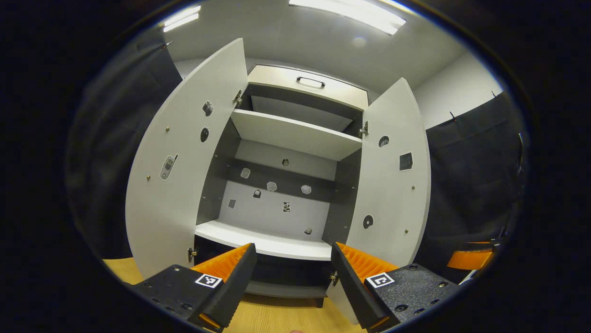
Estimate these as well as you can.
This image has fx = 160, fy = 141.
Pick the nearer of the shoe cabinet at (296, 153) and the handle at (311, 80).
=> The handle is nearer the lens.
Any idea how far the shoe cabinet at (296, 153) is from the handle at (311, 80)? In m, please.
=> Close to 0.393 metres.
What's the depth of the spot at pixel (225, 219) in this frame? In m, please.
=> Estimated at 0.647 metres.
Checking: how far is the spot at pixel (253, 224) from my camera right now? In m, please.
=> Its depth is about 0.661 metres.
